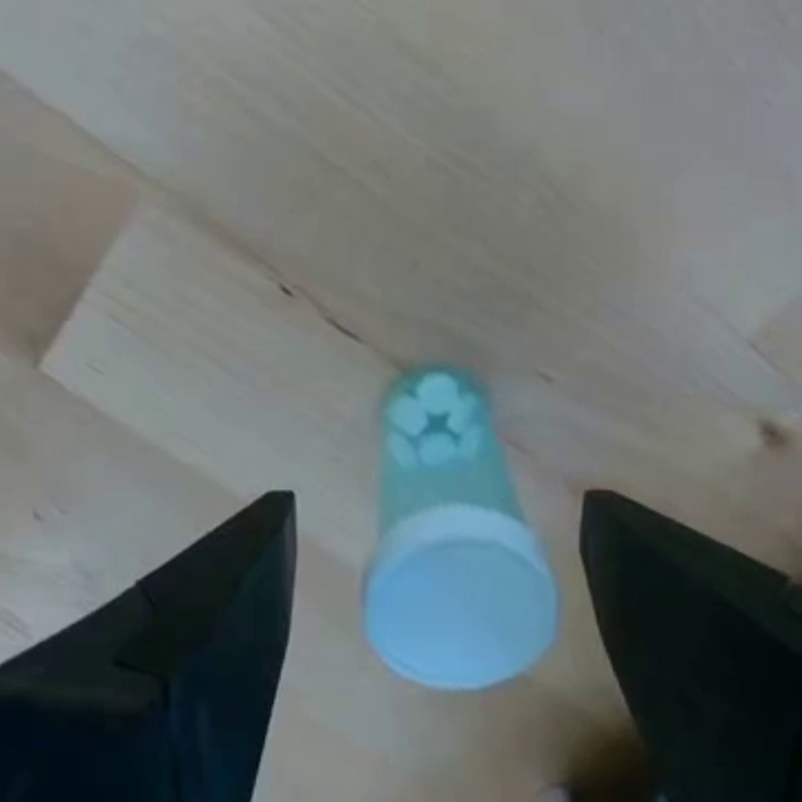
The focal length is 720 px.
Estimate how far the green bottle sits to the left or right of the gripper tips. Looks like 0.3cm left.
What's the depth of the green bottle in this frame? Around 9.6cm.
